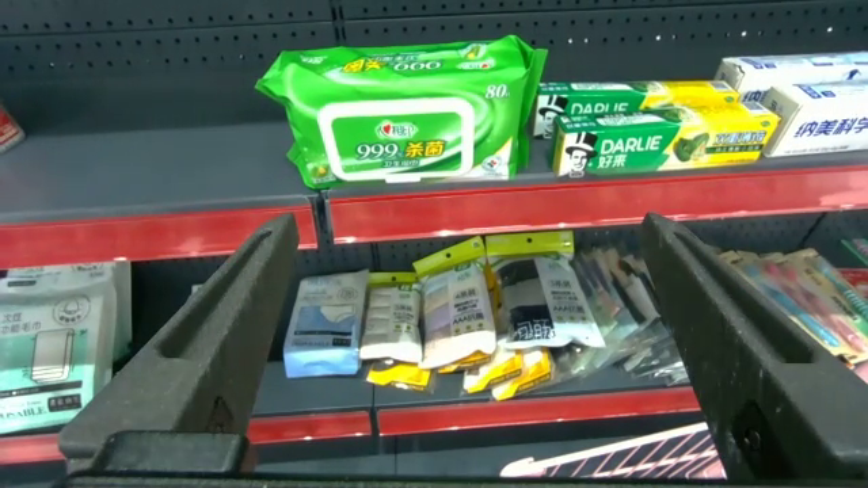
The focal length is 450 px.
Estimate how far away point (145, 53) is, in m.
0.572
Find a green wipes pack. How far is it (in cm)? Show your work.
Location: (400, 115)
Edge pixels: (289, 121), (534, 105)
Size in pixels = √((534 − 289)² + (121 − 105)²) = 246 px
Physical size ≈ 18.4 cm
Depth = focal length × physical size / size in pixels = 450 × 18.4 / 246 = 33.7 cm
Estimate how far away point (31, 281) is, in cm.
71.8
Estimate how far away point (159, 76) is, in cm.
58.3
